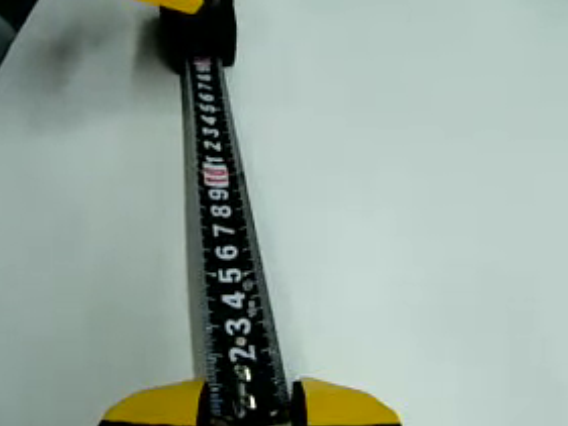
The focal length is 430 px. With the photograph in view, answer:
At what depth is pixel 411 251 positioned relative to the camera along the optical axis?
171 mm

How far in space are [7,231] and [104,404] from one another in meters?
0.102

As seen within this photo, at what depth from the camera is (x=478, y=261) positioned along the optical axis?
16.7 cm

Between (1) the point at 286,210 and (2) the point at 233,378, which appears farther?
(1) the point at 286,210

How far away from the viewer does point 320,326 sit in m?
0.155

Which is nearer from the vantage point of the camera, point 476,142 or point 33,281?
point 33,281

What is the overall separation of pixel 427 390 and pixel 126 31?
0.310m

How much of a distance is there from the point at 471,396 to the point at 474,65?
0.199 metres

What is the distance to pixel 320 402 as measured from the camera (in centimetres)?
9.8

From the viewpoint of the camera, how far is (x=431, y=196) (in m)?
0.187

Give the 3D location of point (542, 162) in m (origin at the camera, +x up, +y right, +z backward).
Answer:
(0.023, 0.137, -0.196)

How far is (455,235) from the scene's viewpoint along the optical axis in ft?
0.573

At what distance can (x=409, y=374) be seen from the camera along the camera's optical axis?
0.142m

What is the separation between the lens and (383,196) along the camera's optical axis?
0.187 m

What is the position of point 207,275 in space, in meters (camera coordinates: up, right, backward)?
(-0.023, -0.027, -0.150)

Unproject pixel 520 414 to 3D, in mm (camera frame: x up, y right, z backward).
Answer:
(-77, 88, -129)

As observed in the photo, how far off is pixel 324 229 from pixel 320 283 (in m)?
0.025

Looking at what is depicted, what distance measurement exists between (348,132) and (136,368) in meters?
0.147

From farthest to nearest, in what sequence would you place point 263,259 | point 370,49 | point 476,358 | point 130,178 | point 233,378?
1. point 370,49
2. point 130,178
3. point 263,259
4. point 476,358
5. point 233,378

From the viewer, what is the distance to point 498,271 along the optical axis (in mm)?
164

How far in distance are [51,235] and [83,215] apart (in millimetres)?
19

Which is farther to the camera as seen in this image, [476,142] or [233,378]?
[476,142]

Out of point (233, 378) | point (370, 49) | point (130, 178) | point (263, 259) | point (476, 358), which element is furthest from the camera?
point (370, 49)
